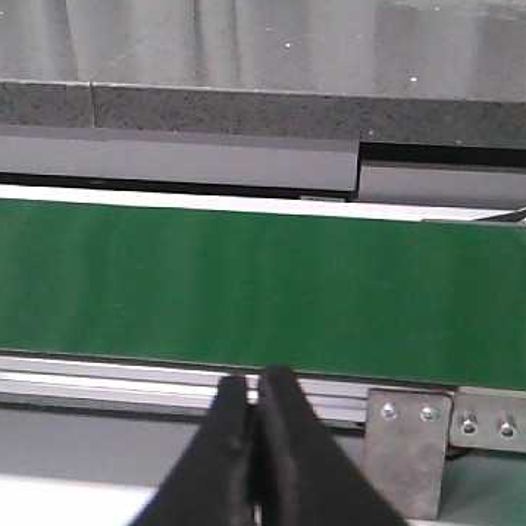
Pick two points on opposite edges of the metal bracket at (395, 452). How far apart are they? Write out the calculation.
Real size ~ 3.2 cm
Endpoints: (365, 449), (445, 457)
Apparent size = sqrt((445 - 365)**2 + (457 - 449)**2) = 80 px
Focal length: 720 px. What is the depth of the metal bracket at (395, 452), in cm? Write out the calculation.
Distance from the camera = focal length * real size / apparent size = 720 * 3.2 / 80 = 28.8 cm
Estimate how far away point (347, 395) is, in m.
0.294
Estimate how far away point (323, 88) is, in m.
0.575
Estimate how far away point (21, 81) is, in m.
0.588
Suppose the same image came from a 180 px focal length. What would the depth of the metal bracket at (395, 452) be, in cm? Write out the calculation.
Distance from the camera = focal length * real size / apparent size = 180 * 3.2 / 80 = 7.2 cm
